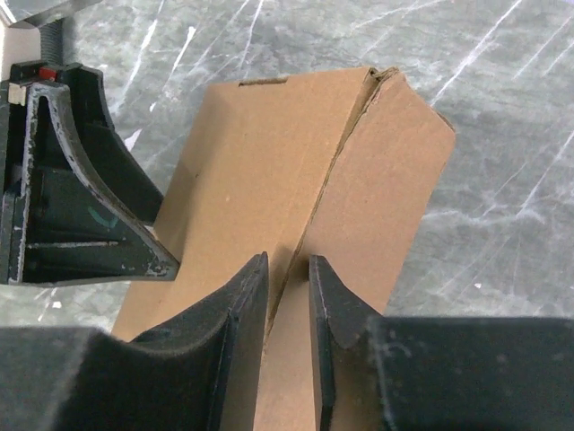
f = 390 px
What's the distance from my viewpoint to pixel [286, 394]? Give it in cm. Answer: 16.2cm
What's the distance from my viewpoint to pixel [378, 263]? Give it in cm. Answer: 17.7cm
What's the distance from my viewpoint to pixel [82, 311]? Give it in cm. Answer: 35.4cm
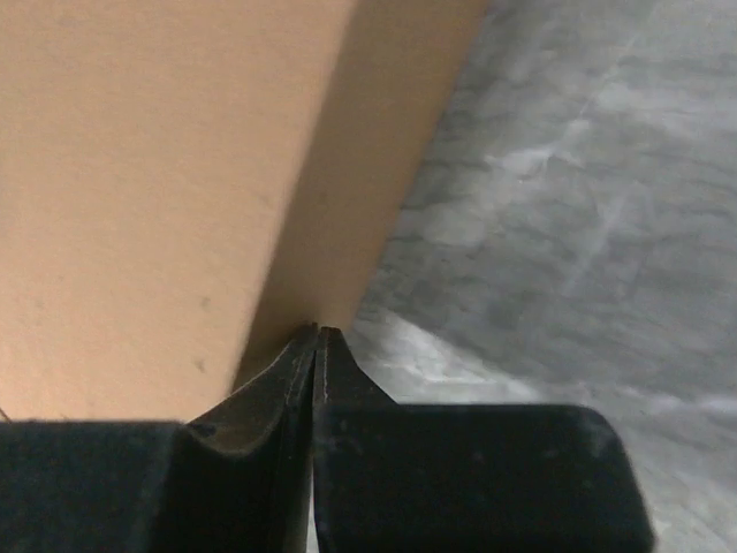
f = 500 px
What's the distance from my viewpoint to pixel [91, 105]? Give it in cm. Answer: 13.7cm
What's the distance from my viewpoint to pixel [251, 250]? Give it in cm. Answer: 12.1cm
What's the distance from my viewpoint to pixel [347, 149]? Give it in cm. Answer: 12.2cm
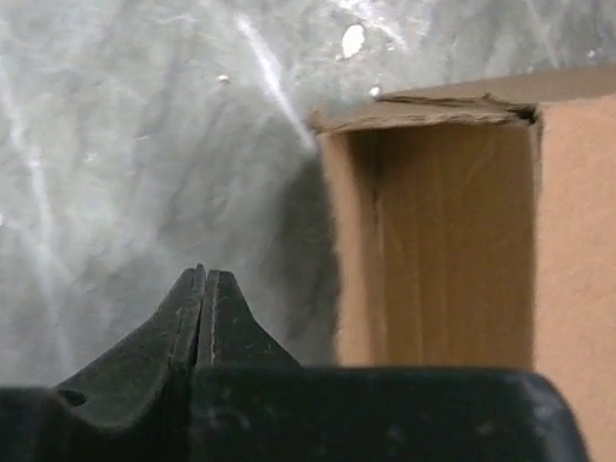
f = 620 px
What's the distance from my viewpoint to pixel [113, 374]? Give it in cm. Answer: 8.1cm
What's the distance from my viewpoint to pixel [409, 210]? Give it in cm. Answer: 15.9cm
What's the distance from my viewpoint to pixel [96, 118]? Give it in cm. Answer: 14.7cm
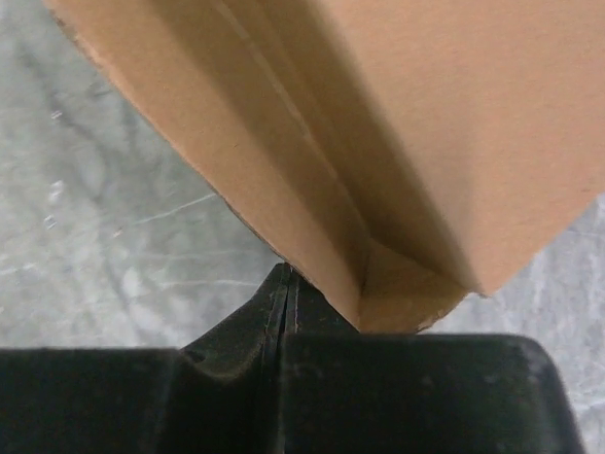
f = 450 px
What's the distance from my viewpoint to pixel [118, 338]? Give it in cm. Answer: 15.2cm
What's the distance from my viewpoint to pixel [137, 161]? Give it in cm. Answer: 13.9cm
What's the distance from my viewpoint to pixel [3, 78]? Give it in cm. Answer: 12.1cm
